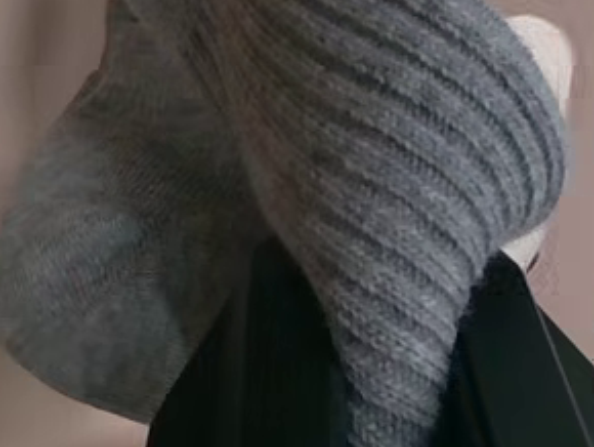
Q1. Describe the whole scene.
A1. A grey knitted sock with a ribbed section fills much of the view, folded over in front of the dark gripper fingers at the bottom. Behind it is a plain pinkish-beige surface, with a whitish object partly hidden at the right.

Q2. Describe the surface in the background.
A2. A plain, pinkish-beige surface.

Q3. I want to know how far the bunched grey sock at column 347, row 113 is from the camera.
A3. about 66 mm

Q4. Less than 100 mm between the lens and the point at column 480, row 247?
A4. yes

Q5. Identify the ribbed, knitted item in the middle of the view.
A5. It looks like a grey sock.

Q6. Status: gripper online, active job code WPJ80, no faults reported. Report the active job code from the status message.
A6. WPJ80

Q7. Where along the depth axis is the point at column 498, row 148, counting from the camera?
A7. about 68 mm

